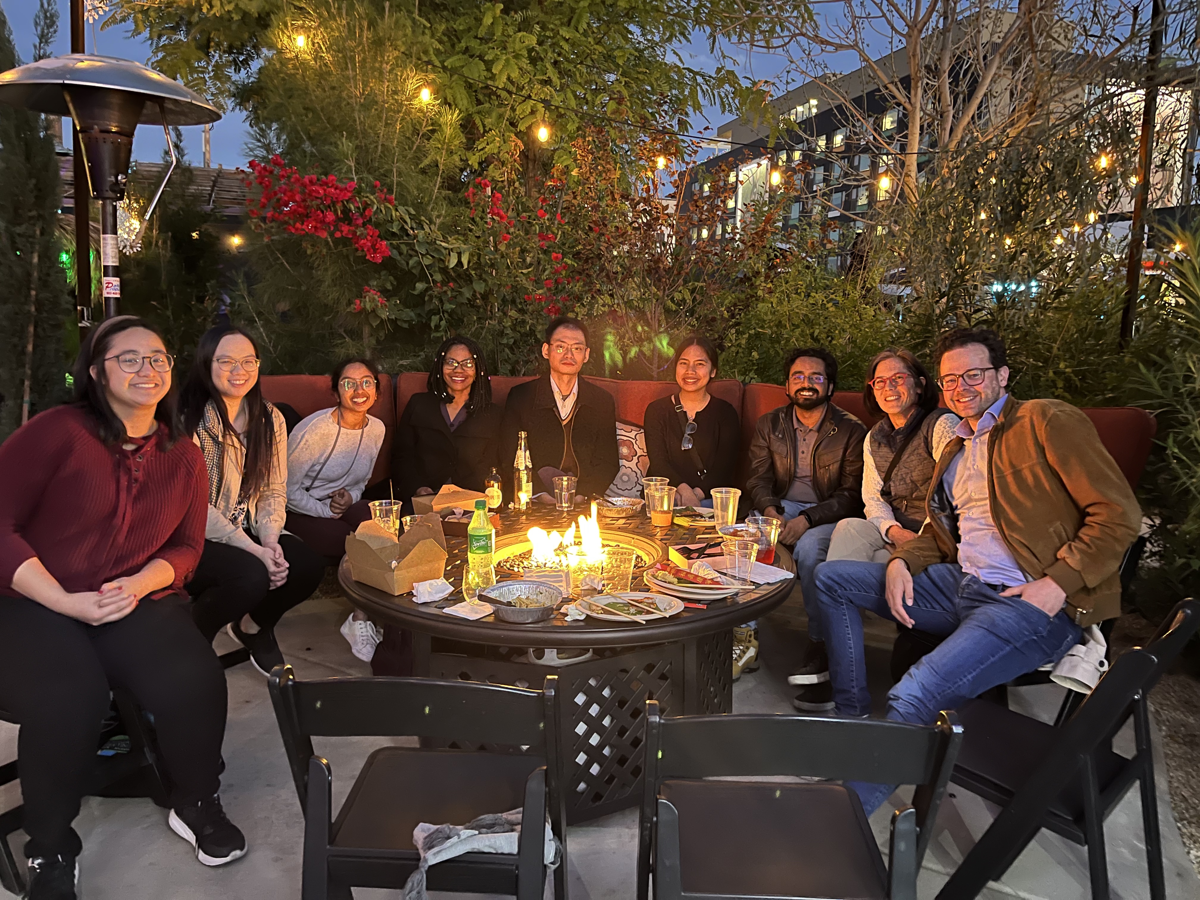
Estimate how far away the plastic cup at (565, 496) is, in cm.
328.5
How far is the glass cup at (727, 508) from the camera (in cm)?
299.2
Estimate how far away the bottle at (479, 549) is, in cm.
236.9
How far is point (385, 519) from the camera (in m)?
2.752
